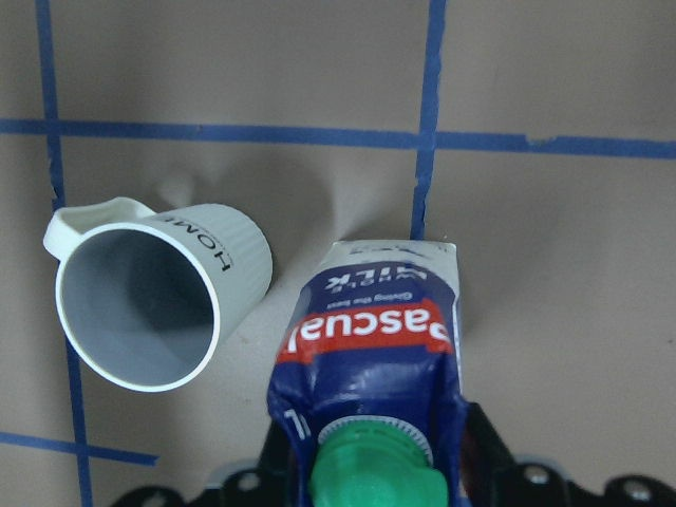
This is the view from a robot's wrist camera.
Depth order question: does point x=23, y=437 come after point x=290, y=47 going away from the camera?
yes
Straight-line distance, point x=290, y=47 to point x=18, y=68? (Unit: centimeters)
Best guess: 18.0 centimeters.
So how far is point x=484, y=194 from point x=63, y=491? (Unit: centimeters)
About 39.1 centimeters apart.
